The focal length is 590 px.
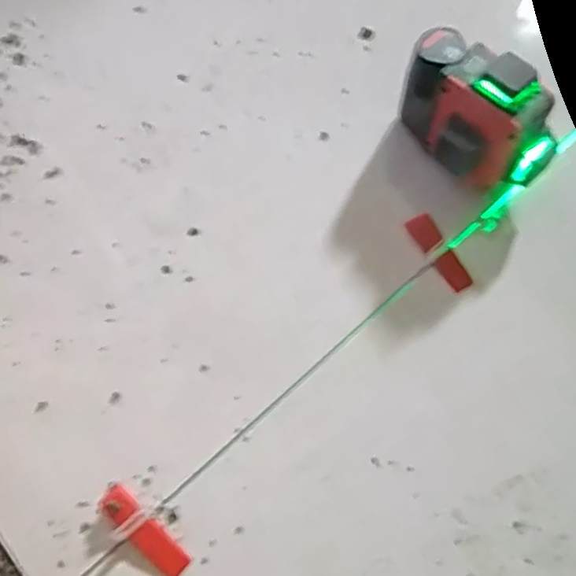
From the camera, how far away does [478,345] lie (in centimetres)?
52.3

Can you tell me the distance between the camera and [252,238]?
1.884 ft

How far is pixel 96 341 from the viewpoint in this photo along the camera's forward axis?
0.531m

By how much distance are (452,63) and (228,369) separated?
33.8cm

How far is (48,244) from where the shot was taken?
0.569m

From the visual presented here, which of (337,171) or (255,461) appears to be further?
(337,171)

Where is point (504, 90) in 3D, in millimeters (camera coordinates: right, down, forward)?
(184, -167, 497)

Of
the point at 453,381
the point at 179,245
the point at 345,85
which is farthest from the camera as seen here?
the point at 345,85

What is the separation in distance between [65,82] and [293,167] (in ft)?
0.915

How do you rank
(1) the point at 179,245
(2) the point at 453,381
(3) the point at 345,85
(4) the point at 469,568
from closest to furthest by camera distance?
(4) the point at 469,568, (2) the point at 453,381, (1) the point at 179,245, (3) the point at 345,85

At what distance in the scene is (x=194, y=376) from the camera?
20.30 inches

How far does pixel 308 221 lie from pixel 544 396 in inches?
10.49

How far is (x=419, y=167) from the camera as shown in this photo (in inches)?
23.39

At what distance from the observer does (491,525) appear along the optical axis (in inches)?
18.14

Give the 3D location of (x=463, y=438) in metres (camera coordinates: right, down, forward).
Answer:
(0.148, 0.126, 0.492)

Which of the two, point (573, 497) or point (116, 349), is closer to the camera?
point (573, 497)

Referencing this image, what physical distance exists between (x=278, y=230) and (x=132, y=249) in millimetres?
143

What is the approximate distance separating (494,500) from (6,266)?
481mm

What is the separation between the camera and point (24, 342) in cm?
53.0

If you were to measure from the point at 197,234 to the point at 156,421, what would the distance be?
185 mm

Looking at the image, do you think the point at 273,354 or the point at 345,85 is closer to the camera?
the point at 273,354

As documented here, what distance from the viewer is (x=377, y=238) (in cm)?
56.5

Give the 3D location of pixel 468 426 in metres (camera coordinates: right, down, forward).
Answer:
(0.153, 0.117, 0.496)
